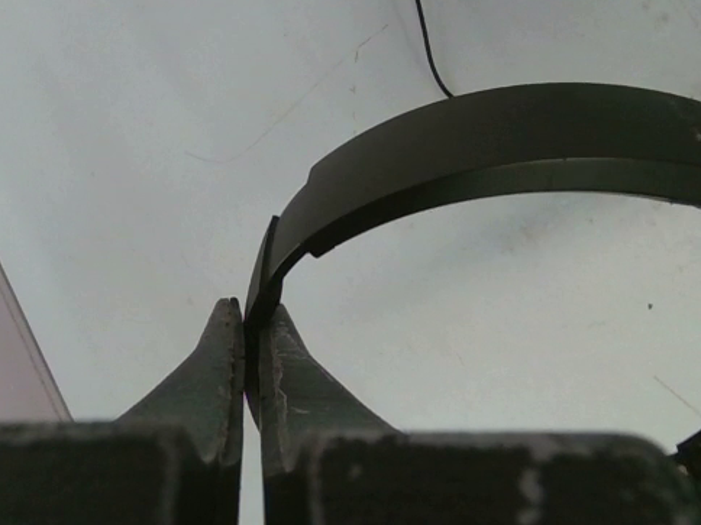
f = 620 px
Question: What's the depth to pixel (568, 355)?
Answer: Estimated at 35.5 cm.

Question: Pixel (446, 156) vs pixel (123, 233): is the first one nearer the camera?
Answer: yes

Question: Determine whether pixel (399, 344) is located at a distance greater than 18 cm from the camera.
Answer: yes

